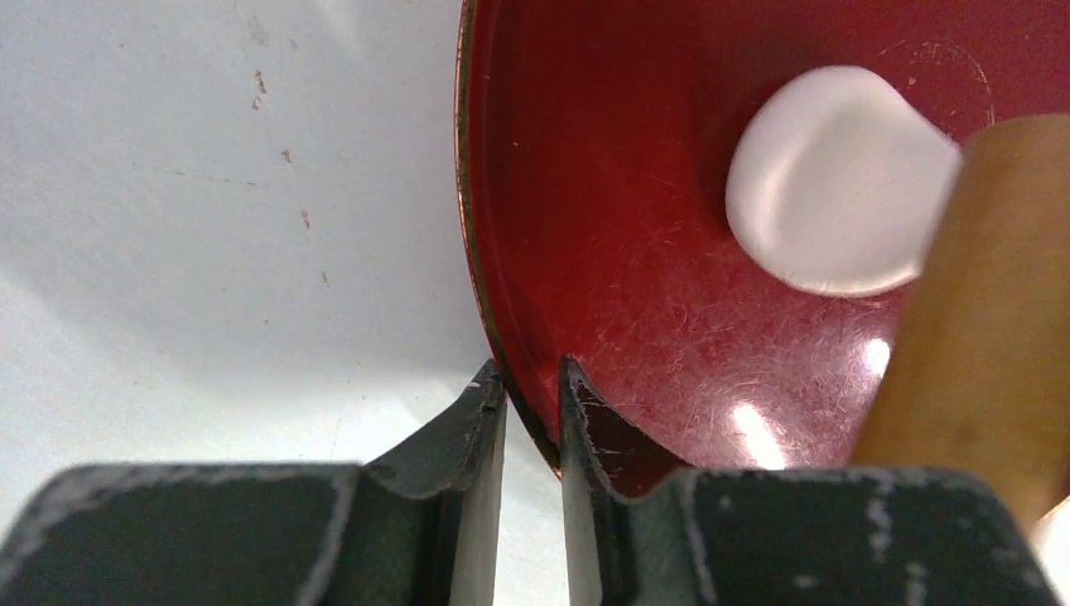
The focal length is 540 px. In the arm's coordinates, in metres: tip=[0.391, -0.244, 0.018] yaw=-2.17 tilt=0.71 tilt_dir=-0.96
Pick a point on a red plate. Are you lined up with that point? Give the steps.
Red plate: at (615, 89)
Going straight down, the gripper lands at: (532, 372)
Gap right in the picture ≈ 0.023 m
Gap up in the picture ≈ 0.075 m
Picture right, in the arm's axes = (cos(yaw), sin(yaw)) = (cos(-2.17), sin(-2.17)) = (-0.564, -0.826)
Picture up, in the arm's axes = (-sin(yaw), cos(yaw)) = (0.826, -0.564)
Move = gap right × picture right + gap up × picture up = 0.023 × (-0.564, -0.826) + 0.075 × (0.826, -0.564) = (0.049, -0.061) m
Target = tip + move = (0.391, -0.244) + (0.049, -0.061) = (0.440, -0.305) m
Length of the move = √(0.049² + (-0.061)²) = 0.078 m
Lined up (within 0.02 m)? 0.078 ≥ 0.02, so no
